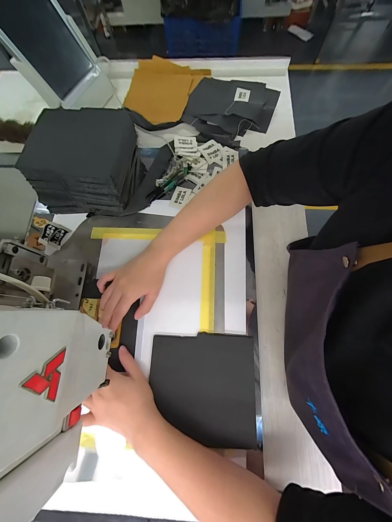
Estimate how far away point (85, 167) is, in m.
0.341
